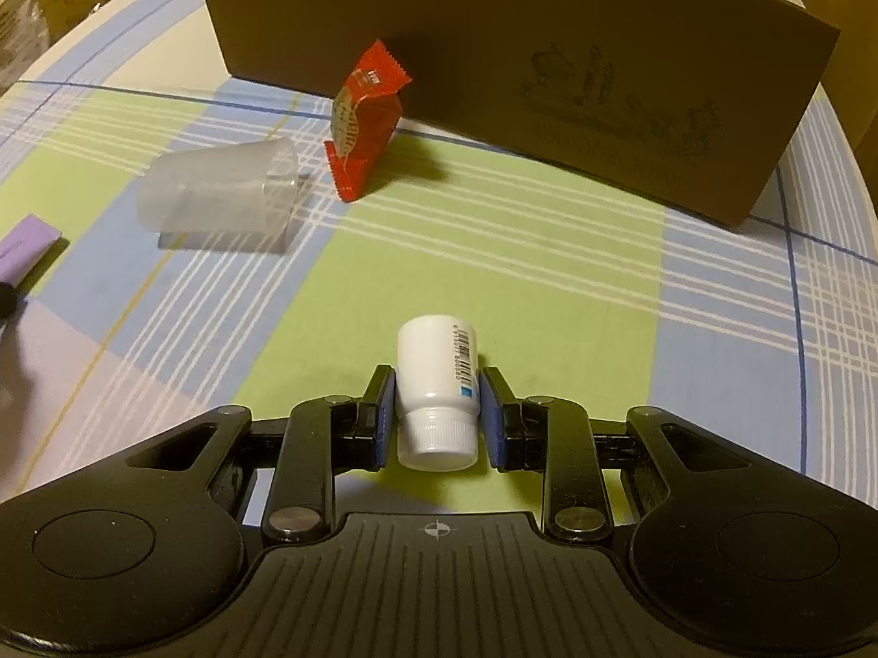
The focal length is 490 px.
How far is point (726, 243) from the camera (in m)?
0.210
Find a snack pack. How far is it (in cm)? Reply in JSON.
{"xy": [367, 107], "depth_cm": 20.9}
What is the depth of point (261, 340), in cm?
18.6
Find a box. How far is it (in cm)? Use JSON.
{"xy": [624, 31], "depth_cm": 16.9}
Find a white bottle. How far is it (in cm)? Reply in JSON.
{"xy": [439, 404], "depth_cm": 12.7}
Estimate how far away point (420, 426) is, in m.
0.126
